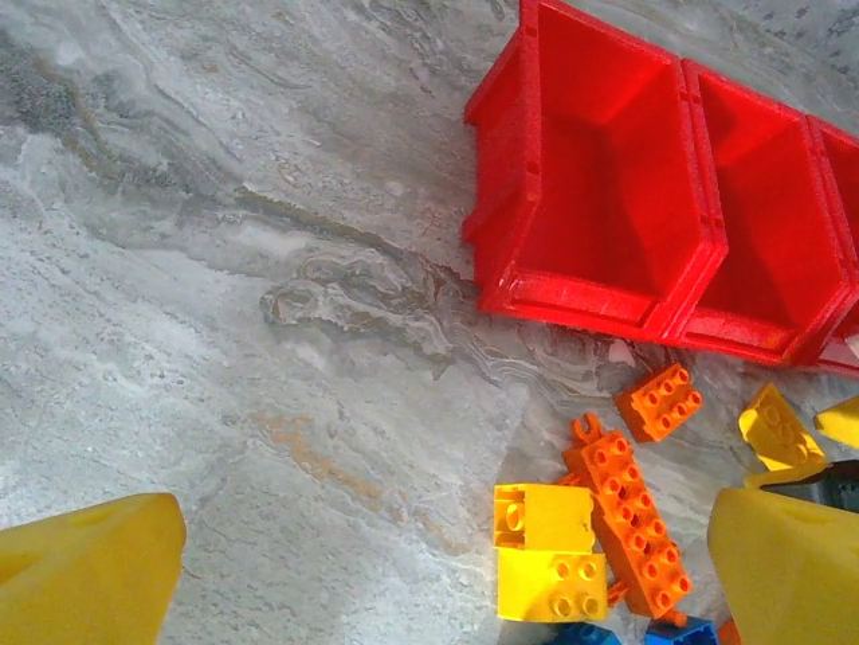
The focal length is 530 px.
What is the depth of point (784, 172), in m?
0.379
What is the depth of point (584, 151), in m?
0.383
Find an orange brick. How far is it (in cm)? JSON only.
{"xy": [654, 409], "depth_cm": 31.9}
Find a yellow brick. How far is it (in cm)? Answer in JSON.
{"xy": [538, 516], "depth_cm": 25.3}
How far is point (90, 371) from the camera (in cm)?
22.4
